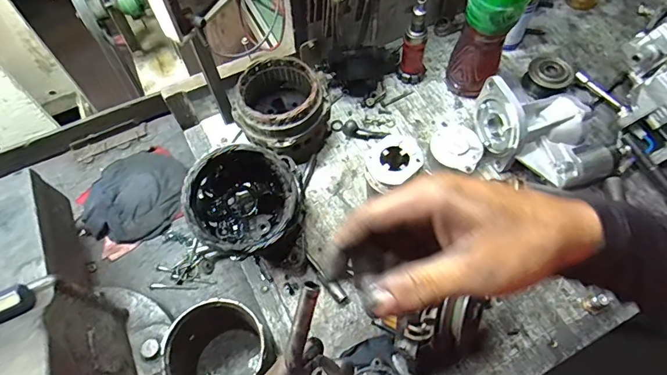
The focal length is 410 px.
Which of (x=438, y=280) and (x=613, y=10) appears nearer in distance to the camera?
(x=438, y=280)

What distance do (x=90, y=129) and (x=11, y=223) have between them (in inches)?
10.27

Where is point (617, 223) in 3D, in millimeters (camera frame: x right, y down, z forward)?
(157, 20, 229)

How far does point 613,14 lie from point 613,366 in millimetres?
850

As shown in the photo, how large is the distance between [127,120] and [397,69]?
48.6cm

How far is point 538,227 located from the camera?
218 mm

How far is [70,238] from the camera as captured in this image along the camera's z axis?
572 millimetres

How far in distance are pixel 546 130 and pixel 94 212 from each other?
0.699 m

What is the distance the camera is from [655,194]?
621mm

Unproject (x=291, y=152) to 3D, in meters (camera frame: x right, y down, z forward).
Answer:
(-0.061, -0.051, 0.605)

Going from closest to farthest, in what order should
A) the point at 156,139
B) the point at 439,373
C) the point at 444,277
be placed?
1. the point at 444,277
2. the point at 439,373
3. the point at 156,139

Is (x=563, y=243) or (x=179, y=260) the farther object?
(x=179, y=260)

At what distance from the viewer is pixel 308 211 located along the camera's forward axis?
2.065ft

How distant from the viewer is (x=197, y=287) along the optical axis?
1.989 feet

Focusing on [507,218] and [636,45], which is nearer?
[507,218]

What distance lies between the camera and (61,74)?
1.049m

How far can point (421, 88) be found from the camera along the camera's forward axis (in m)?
0.740

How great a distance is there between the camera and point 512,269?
213mm

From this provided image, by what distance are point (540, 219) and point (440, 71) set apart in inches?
23.14

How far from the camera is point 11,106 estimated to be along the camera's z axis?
0.742m

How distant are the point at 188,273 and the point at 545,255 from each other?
0.519m

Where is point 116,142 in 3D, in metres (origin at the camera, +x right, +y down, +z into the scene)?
(-0.385, -0.080, 0.737)

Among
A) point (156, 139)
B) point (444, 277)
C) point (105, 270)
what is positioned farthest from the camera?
point (156, 139)
